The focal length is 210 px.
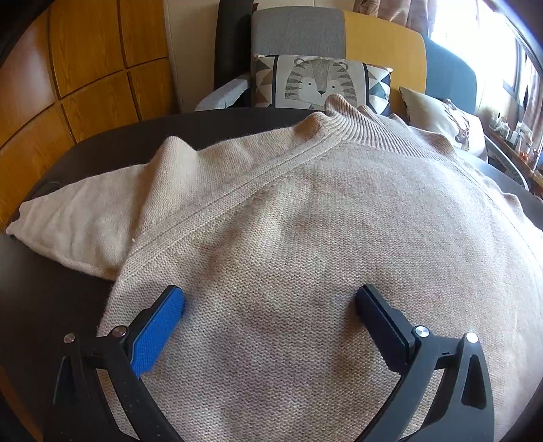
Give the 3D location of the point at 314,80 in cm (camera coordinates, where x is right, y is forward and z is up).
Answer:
(14.9, 58.6, 48.2)

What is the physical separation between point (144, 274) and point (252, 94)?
763 mm

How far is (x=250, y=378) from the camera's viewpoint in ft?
0.255

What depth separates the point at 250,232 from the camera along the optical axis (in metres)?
0.130

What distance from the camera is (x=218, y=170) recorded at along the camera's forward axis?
0.180 meters

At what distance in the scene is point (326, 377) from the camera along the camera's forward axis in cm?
7.6

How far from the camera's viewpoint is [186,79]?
35.43 inches

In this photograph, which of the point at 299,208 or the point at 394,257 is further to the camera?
the point at 299,208

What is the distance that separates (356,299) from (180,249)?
0.111 meters

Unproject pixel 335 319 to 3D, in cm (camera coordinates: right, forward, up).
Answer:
(3.4, 9.6, -5.1)

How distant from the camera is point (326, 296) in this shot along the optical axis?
0.345ft

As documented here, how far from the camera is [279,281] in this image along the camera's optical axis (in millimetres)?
110

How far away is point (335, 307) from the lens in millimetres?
101

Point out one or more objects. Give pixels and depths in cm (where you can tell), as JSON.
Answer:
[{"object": "tiger cushion", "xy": [319, 82], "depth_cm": 58.6}, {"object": "beige sweater", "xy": [305, 221], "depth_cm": 13.9}, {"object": "dark counter", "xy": [84, 143]}]

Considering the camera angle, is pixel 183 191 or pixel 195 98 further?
pixel 195 98

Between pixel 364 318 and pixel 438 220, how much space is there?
0.118 metres

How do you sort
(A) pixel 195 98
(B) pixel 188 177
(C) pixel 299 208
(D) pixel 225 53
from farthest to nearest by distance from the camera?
(A) pixel 195 98 → (D) pixel 225 53 → (B) pixel 188 177 → (C) pixel 299 208

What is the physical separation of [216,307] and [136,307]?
0.049m
